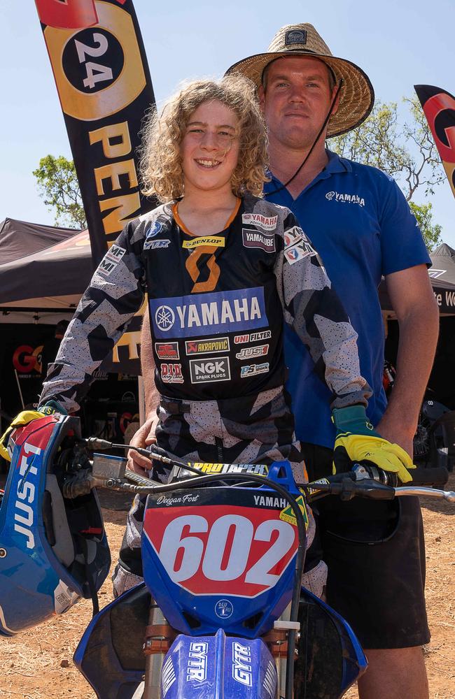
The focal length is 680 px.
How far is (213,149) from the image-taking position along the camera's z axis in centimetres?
199

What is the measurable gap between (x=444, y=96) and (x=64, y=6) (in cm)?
549

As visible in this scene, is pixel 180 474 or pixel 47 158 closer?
pixel 180 474

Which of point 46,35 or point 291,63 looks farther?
point 46,35

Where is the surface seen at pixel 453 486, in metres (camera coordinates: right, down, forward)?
(2.91, 1.77, 8.78)

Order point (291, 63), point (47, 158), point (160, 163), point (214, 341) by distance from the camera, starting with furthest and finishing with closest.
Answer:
point (47, 158), point (291, 63), point (160, 163), point (214, 341)

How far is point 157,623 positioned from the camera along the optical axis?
57.1 inches

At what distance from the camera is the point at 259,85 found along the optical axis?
2.89 metres

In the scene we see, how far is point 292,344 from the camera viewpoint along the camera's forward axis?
239 cm

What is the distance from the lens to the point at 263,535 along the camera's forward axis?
4.68 ft

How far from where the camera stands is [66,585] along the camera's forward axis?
1574mm

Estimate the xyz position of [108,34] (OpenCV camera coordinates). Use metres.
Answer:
(-0.99, -2.62, 5.66)

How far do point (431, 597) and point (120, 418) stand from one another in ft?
21.6

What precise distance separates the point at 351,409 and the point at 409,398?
0.66 metres

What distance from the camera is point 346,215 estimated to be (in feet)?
7.92

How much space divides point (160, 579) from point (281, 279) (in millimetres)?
904

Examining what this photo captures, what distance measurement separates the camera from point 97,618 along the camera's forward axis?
1719mm

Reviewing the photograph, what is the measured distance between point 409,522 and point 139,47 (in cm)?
481

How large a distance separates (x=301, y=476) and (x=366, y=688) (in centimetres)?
93

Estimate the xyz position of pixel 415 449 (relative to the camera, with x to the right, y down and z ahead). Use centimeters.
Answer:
(263, 140, 953)

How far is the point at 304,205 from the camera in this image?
2506 mm

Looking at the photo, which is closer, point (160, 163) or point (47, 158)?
point (160, 163)

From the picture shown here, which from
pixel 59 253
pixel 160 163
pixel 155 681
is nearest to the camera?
pixel 155 681
